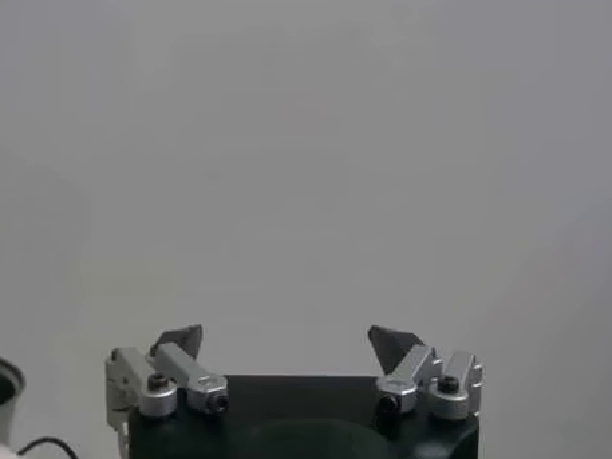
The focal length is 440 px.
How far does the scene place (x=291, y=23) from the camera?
571 millimetres

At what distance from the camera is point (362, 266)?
52.8cm

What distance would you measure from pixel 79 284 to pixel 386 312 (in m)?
0.41

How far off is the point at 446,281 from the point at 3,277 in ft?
1.93

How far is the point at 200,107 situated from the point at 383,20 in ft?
0.84

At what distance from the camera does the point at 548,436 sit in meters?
0.51

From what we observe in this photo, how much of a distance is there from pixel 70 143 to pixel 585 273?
655mm

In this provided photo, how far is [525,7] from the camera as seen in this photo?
1.768 ft

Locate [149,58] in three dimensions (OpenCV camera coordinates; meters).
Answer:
(-0.208, -0.227, 0.564)

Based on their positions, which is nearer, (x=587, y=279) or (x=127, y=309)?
(x=587, y=279)

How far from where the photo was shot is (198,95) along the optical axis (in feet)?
1.88

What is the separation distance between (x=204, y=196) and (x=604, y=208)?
1.555 ft

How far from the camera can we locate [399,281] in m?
0.52

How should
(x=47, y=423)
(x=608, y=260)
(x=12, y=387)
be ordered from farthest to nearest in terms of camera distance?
(x=47, y=423)
(x=608, y=260)
(x=12, y=387)

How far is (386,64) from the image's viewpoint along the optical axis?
540 mm

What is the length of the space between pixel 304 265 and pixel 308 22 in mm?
315

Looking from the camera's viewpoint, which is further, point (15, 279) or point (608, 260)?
point (15, 279)

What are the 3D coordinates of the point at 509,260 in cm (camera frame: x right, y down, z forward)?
(23.1, 3.5, 52.0)

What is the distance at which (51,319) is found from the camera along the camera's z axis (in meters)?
0.59

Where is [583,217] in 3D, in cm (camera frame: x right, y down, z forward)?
(31.1, -1.4, 51.9)

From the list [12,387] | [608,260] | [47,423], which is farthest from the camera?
[47,423]

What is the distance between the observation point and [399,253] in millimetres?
523

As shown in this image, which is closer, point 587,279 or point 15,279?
point 587,279
